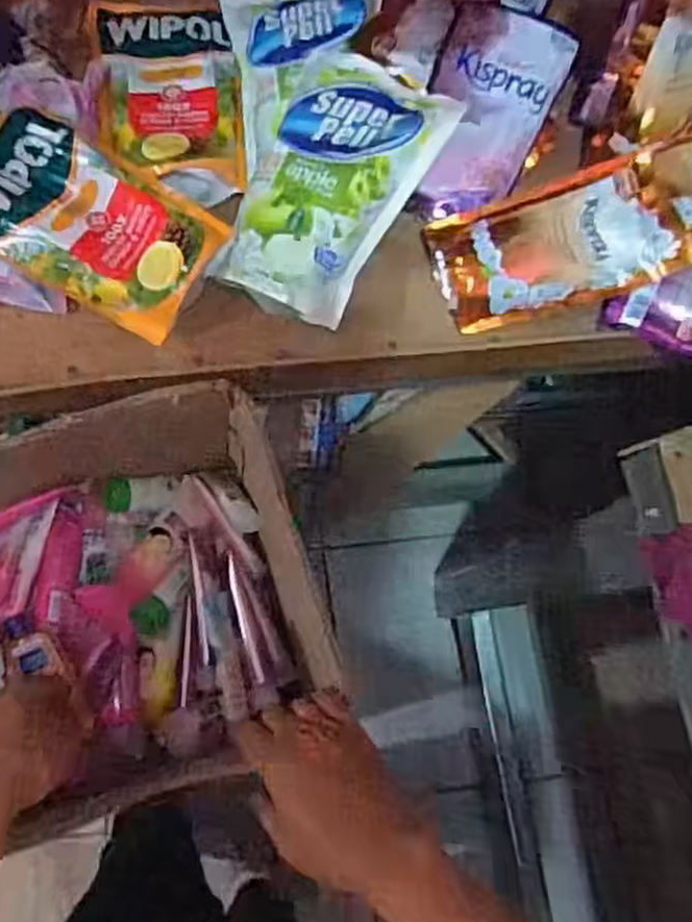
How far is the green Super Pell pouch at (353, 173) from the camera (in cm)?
64.8
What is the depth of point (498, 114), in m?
0.671
